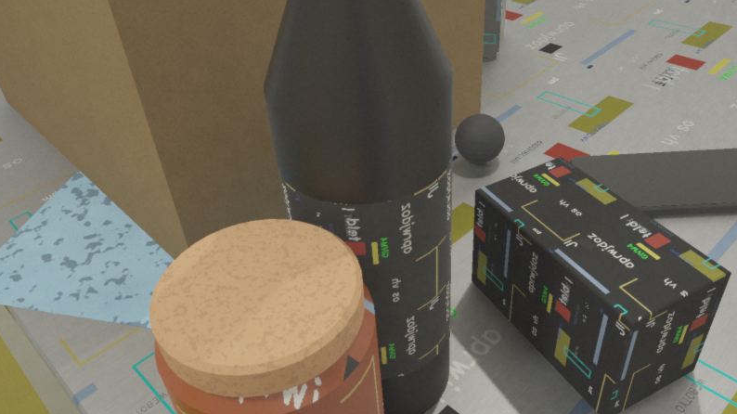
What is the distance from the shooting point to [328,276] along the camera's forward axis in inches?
8.67

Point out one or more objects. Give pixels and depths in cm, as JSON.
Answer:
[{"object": "ball", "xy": [479, 138], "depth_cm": 49.7}, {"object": "box", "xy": [593, 283], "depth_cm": 30.8}, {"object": "phone", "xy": [684, 179], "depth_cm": 47.6}, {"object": "jar", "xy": [268, 335], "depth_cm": 20.1}]

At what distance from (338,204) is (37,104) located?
42.9 cm

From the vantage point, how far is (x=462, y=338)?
1.258 feet

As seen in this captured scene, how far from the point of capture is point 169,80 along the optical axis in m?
0.354

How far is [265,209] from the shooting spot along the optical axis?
44.8cm

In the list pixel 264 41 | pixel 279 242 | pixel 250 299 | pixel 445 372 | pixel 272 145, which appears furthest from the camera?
pixel 272 145

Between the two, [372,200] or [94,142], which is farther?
[94,142]

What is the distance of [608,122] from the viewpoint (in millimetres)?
559

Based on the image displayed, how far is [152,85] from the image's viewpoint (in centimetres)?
34.8

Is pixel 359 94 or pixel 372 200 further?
pixel 372 200

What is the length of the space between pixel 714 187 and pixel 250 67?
339 mm

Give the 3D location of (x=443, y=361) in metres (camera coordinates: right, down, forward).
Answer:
(0.039, 0.081, 0.337)

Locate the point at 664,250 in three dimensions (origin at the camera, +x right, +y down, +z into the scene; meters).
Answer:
(0.148, 0.022, 0.323)

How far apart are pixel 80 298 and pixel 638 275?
350 mm

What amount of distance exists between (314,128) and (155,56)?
156 millimetres

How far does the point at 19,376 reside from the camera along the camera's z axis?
1.233 m

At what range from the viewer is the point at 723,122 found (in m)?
0.547
